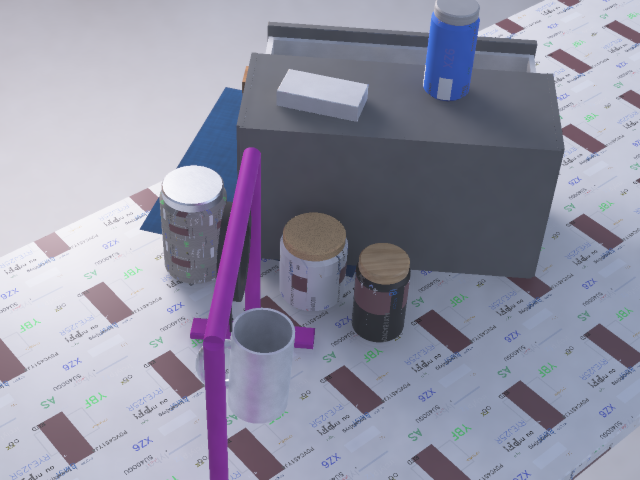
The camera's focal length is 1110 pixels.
Is the jar at <191, 222> in excess of 3 meters from the lens? Write 1 for yes and 0 for no.
Answer: 0
Is the spot at <61, 140> in excess of 7 meters from the lens? Write 1 for yes and 0 for no.
Answer: 0
Is the spot at <499, 218> in excess of 0.9 meters from the lens? Write 1 for yes and 0 for no.
Answer: 1
Is the spot at <623, 109> in excess of 0.85 meters from the lens? Write 1 for yes and 0 for no.
Answer: 1
Is the spot at <559, 40> in excess of 1.2 meters from the lens? Write 1 for yes and 0 for no.
Answer: 1
Is the spot at <530, 228> in excess of 3 meters from the lens? Write 1 for yes and 0 for no.
Answer: 0
Find which of the spot at <422, 57> and the spot at <573, 47> lies farther from the camera.
Answer: spot at <573, 47>
In three-dimensional space, how far apart are the jar at <191, 222> and the spot at <61, 140>? In meters, please. Just the number.
Answer: 1.76
